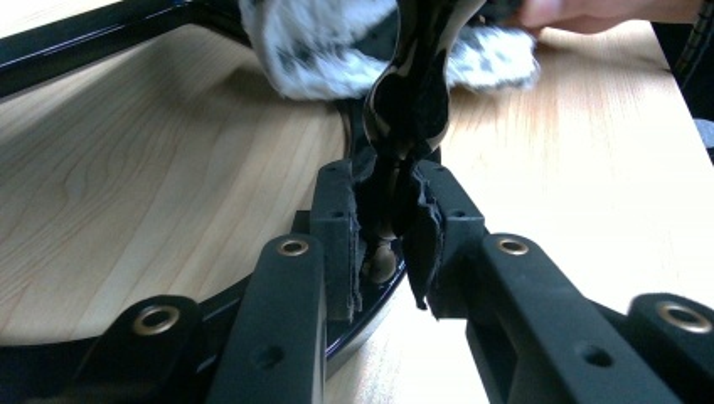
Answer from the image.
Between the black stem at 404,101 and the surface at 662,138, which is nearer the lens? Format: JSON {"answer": "black stem at 404,101"}
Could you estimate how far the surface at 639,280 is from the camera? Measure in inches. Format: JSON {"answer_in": 5.8}
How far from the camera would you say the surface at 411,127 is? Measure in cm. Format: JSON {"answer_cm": 7.2}
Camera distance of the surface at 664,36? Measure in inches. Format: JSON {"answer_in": 11.7}
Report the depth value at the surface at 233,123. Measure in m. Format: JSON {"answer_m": 0.181}
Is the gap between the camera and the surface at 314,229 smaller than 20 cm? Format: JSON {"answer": true}
